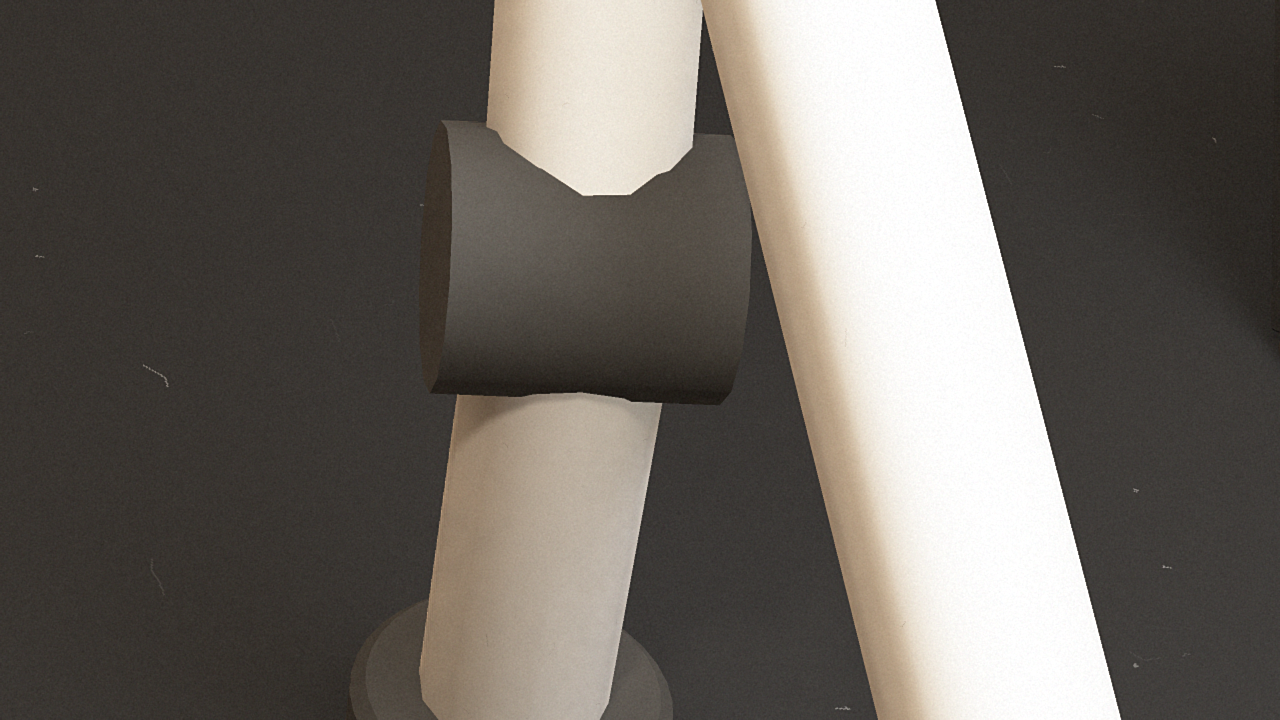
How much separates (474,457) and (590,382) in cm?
5.1

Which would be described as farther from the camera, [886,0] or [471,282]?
[471,282]

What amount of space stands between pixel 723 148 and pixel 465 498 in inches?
4.69

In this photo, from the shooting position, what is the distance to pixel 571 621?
1025mm

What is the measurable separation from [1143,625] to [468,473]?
10.77 inches

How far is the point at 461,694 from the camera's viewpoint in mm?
1045

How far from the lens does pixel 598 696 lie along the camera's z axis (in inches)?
41.51

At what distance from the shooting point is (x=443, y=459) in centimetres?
120.2

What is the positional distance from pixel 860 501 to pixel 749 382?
38.7 cm

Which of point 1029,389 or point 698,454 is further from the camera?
point 698,454

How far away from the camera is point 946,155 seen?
2.889 ft

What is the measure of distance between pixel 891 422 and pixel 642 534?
330 millimetres

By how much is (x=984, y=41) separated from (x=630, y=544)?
0.47 meters

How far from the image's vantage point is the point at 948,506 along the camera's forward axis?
0.86 m

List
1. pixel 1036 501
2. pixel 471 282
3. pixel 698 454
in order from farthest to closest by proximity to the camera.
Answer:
pixel 698 454, pixel 471 282, pixel 1036 501

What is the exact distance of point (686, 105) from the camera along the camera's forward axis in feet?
3.16

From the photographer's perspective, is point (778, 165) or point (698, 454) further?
point (698, 454)

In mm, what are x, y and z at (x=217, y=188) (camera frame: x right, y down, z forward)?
(-143, -58, 1299)

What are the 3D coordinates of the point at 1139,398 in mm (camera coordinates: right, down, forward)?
(166, 13, 1277)

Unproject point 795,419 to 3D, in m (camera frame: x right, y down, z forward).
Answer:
(0.050, 0.019, 1.242)

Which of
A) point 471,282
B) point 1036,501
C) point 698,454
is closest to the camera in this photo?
point 1036,501

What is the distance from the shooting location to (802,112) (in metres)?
0.88

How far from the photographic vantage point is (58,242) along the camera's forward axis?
1263 millimetres
